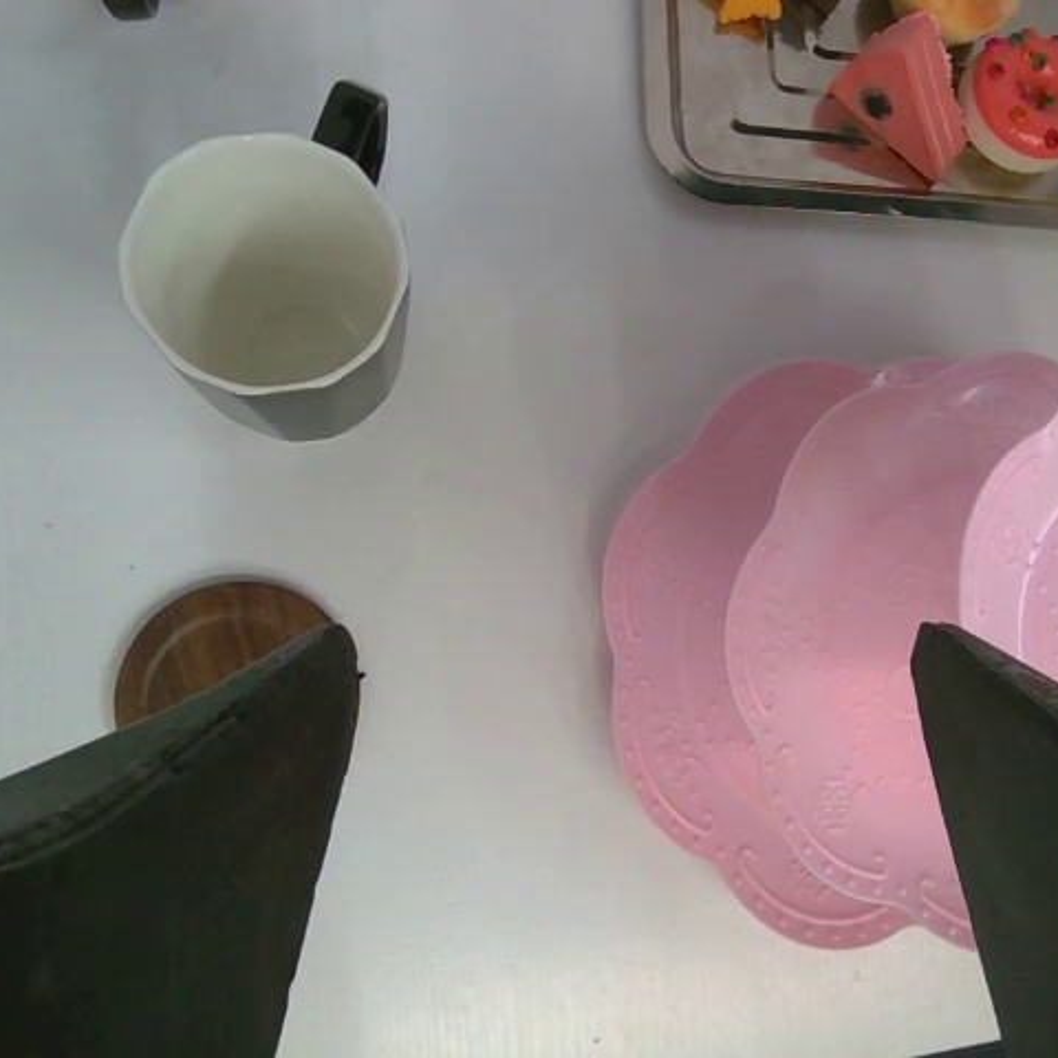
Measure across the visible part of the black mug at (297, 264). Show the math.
Actual size: about 8.3 cm
Opposite edges: (125, 288), (404, 250)
Apparent size = sqrt((404 - 125)^2 + (288 - 250)^2) = 282 px
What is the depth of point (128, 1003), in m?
0.08
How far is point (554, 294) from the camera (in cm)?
42.5
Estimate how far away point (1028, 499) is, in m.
0.23
